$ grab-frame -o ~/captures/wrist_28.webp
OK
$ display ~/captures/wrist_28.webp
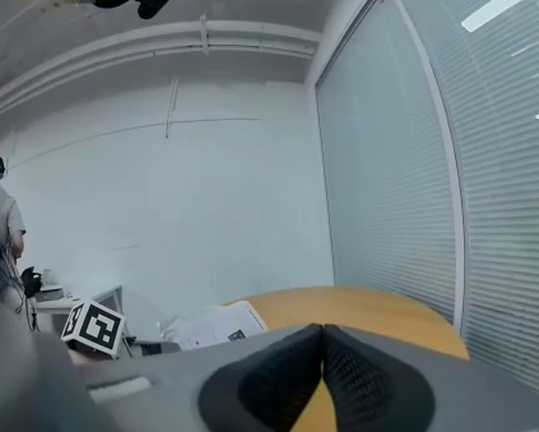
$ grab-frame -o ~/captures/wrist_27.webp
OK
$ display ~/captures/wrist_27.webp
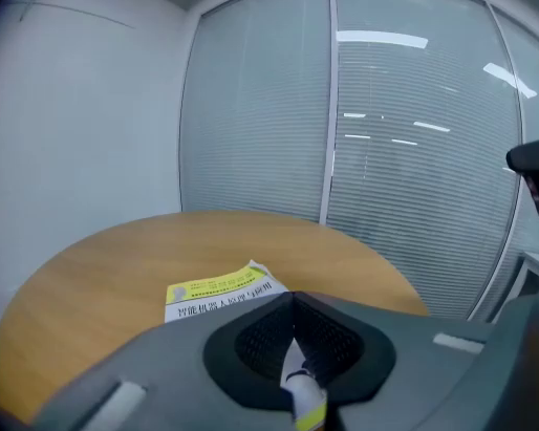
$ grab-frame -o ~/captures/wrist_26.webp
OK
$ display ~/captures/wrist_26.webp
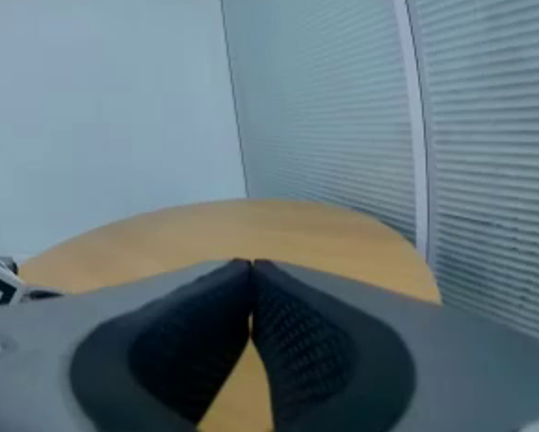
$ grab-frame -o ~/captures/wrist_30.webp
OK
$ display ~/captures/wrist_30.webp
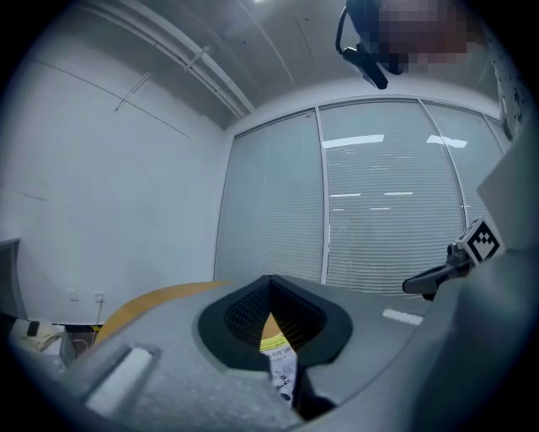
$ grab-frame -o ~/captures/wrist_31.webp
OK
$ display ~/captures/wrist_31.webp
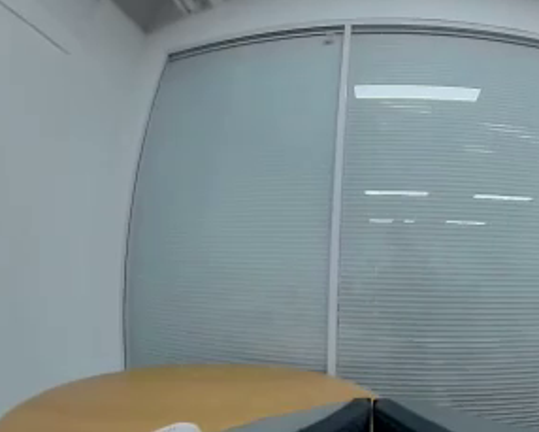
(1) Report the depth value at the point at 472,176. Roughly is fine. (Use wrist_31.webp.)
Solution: 100 centimeters.
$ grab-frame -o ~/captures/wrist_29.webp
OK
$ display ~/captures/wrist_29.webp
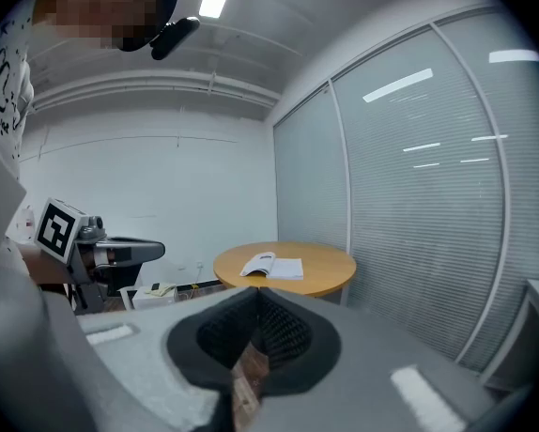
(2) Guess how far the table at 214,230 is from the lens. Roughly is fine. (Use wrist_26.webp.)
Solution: 86 centimeters.
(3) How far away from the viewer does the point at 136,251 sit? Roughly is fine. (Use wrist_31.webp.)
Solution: 155 centimeters.
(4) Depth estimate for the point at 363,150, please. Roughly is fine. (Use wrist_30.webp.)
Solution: 80 centimeters.
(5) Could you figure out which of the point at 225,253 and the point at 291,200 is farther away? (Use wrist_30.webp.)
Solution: The point at 225,253.
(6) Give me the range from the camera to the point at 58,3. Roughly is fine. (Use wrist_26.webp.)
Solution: 108 centimeters.
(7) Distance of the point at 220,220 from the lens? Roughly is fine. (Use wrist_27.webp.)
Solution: 66 centimeters.
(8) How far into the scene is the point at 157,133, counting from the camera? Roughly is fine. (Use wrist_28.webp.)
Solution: 180 centimeters.
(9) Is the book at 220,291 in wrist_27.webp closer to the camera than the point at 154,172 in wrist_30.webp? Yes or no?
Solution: Yes.
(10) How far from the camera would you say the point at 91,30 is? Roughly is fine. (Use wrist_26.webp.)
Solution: 122 centimeters.
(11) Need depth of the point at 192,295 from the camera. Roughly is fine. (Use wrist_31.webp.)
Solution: 135 centimeters.
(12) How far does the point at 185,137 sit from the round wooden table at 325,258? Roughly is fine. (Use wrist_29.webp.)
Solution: 229 centimeters.
